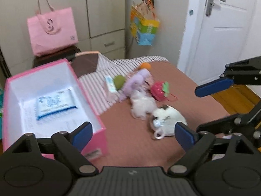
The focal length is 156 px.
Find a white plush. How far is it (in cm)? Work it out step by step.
Position in the image: (168, 118)
Edges: (153, 131), (178, 111)
Apparent span = √((178 - 153)² + (131 - 111)²) = 32 px
Physical span ≈ 7.7 cm
Depth = focal length · physical span / apparent span = 156 · 7.7 / 32 = 37.5 cm
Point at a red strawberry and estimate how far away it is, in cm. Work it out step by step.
Position in the image: (159, 89)
Edges: (158, 81), (160, 101)
Apparent span = √((160 - 158)² + (101 - 81)²) = 20 px
Physical span ≈ 6.3 cm
Depth = focal length · physical span / apparent span = 156 · 6.3 / 20 = 49.1 cm
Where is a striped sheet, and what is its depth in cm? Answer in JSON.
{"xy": [97, 84], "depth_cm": 52.7}
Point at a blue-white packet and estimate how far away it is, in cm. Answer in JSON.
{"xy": [55, 105], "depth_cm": 41.4}
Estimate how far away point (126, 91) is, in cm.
43.9
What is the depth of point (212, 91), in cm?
19.9
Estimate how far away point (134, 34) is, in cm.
107.8
